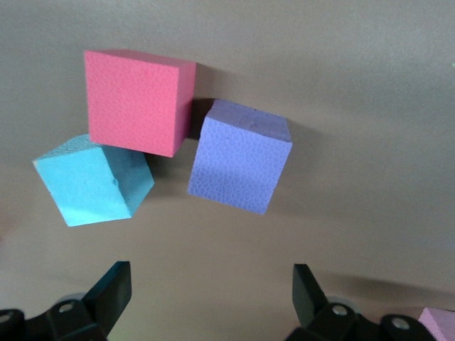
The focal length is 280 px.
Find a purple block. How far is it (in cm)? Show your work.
Location: (241, 156)
Endpoints: (198, 145), (283, 169)
Size in pixels = √((283 − 198)² + (169 − 145)²) = 88 px
Real size ≈ 5.9 cm
Distance from the camera = focal length × real size / size in pixels = 280 × 5.9 / 88 = 18.8 cm
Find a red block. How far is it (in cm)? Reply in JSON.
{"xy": [134, 99], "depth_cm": 17.7}
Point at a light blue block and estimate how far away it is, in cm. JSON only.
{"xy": [97, 181], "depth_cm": 20.6}
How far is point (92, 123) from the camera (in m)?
0.186
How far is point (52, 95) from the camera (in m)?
0.241
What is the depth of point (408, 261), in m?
0.286
